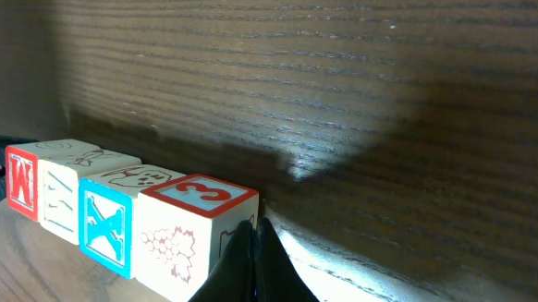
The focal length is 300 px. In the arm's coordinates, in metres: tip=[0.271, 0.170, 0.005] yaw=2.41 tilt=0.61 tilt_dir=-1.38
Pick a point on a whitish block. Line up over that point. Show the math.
Whitish block: at (112, 187)
Spot straight below the gripper: (245, 244)
Error right in the image ≈ -0.042 m
Error up in the image ≈ 0.016 m
Image right, in the arm's axes = (cos(yaw), sin(yaw)) = (cos(2.41), sin(2.41)) = (-0.744, 0.668)
Image up, in the arm's axes = (-sin(yaw), cos(yaw)) = (-0.668, -0.744)
Move = error right × image right + error up × image up = -0.042 × (-0.744, 0.668) + 0.016 × (-0.668, -0.744) = (0.021, -0.040) m
New position = tip + move = (0.271, 0.170) + (0.021, -0.040) = (0.292, 0.130) m
Distance to move = √(0.021² + (-0.040)²) = 0.045 m
Lined up already (within 0.02 m)? 0.045 ≥ 0.02, so no
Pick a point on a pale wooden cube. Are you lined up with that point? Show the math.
Pale wooden cube: at (191, 210)
Spot straight below the gripper: (245, 244)
Error right in the image ≈ -0.009 m
Error up in the image ≈ 0.013 m
Image right, in the arm's axes = (cos(yaw), sin(yaw)) = (cos(2.41), sin(2.41)) = (-0.744, 0.668)
Image up, in the arm's axes = (-sin(yaw), cos(yaw)) = (-0.668, -0.744)
Move = error right × image right + error up × image up = -0.009 × (-0.744, 0.668) + 0.013 × (-0.668, -0.744) = (-0.002, -0.016) m
New position = tip + move = (0.271, 0.170) + (-0.002, -0.016) = (0.269, 0.154) m
Distance to move = √((-0.002)² + (-0.016)²) = 0.016 m
Lined up (within 0.02 m)? 0.016 < 0.02, so yes
